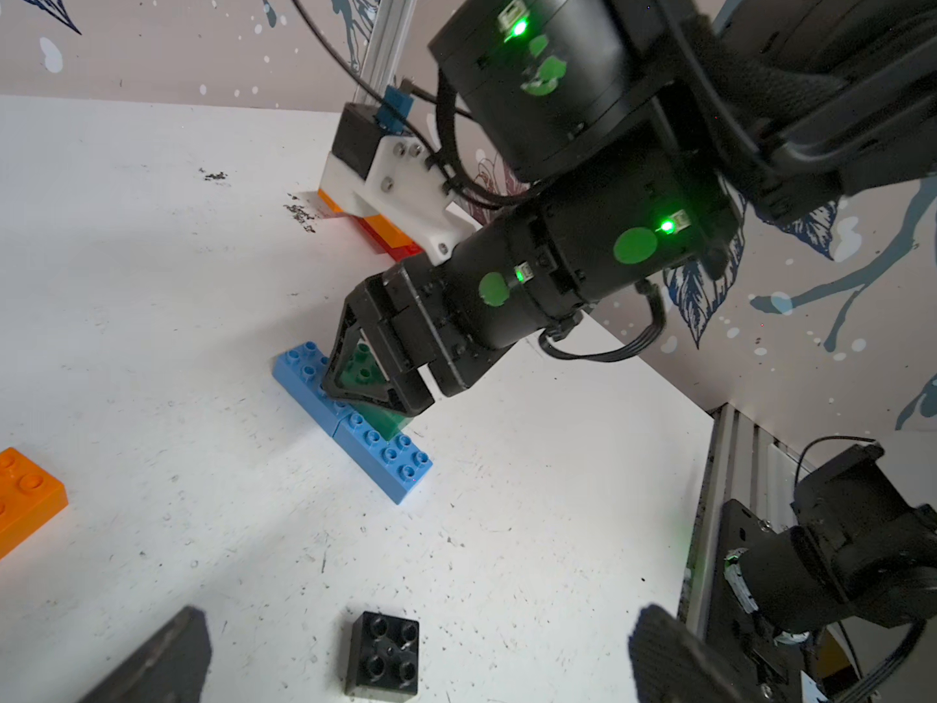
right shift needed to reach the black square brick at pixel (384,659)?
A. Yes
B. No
B
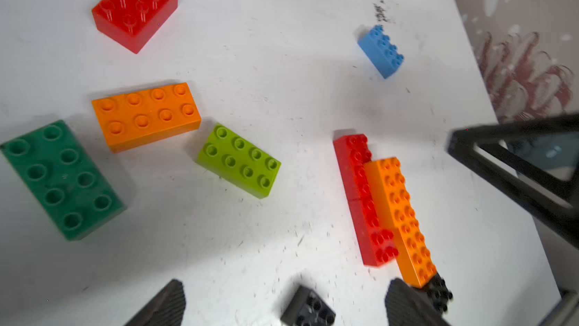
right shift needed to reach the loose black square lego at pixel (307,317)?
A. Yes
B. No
A
